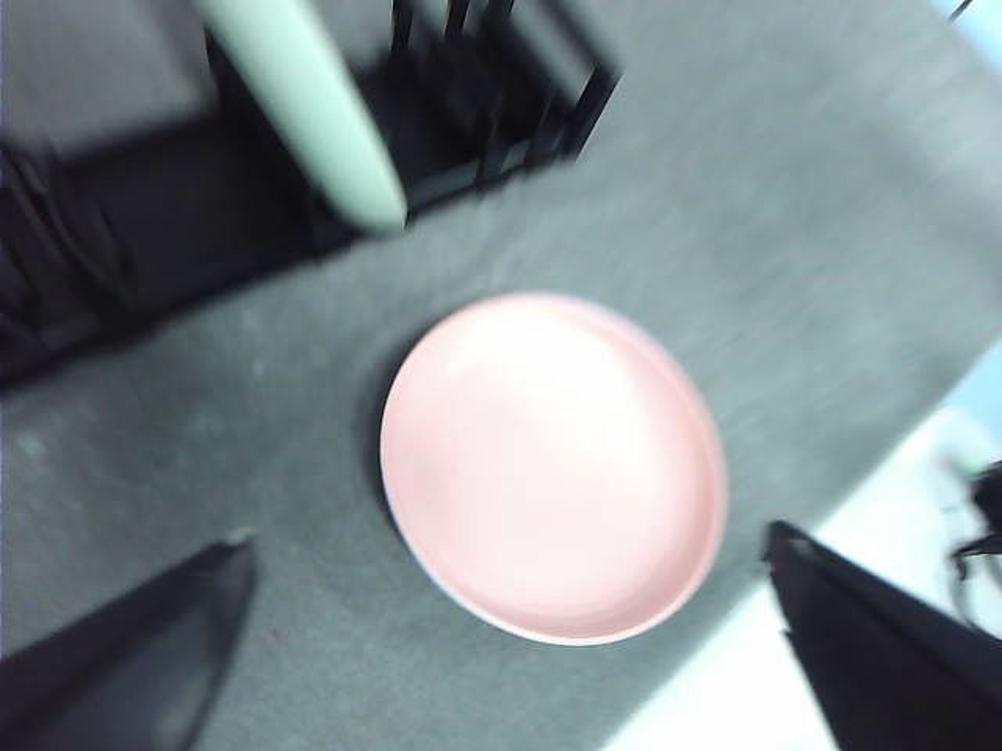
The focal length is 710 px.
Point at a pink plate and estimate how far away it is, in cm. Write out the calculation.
Location: (551, 463)
Opposite edges: (448, 318), (658, 621)
Apparent size = √((658 − 448)² + (621 − 318)²) = 369 px
Real size ≈ 20.3 cm
Depth = focal length × real size ÷ apparent size = 710 × 20.3 ÷ 369 = 39.1 cm
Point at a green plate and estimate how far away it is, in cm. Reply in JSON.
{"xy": [312, 102], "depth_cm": 28.6}
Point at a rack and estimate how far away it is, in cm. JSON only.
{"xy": [158, 218], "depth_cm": 41.6}
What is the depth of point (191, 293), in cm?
38.9
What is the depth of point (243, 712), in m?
0.334
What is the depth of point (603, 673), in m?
0.388
